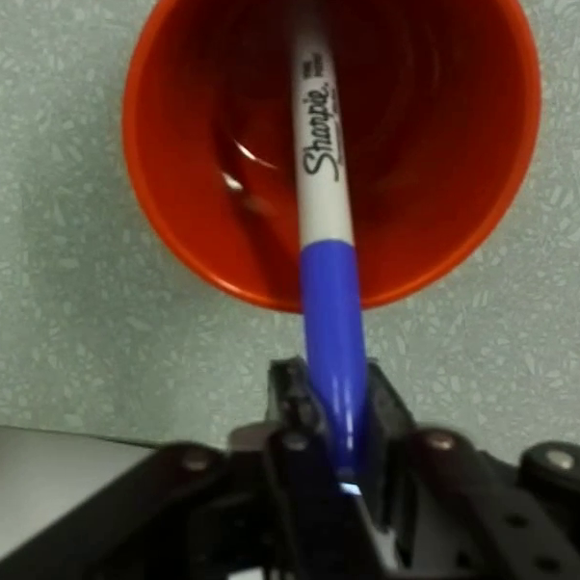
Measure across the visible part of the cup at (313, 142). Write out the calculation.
Physical size ≈ 8.6 cm
Endpoints: (123, 142), (534, 142)
Size in the image = 534 - 123 = 411 px
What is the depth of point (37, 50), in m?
0.24
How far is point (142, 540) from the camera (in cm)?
10.1
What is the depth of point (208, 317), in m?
0.28
